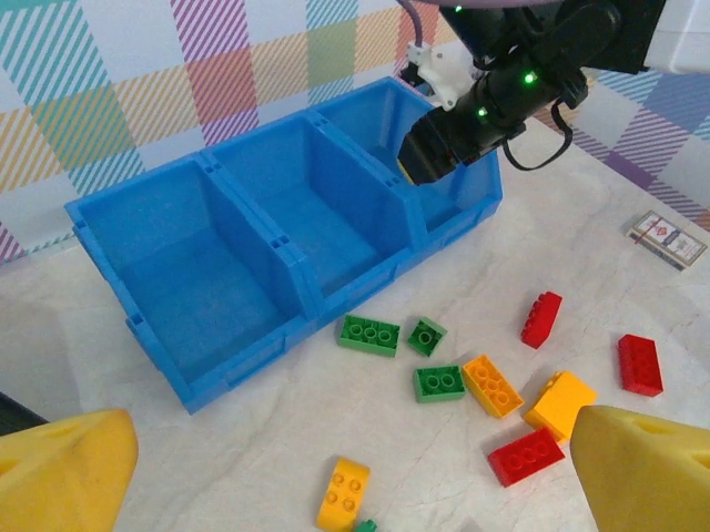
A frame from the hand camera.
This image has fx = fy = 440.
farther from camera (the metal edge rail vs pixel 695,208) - can't see any metal edge rail
small printed card pixel - 668,239
measured distance pixel 73,166 to pixel 233,79 - 22.7 centimeters
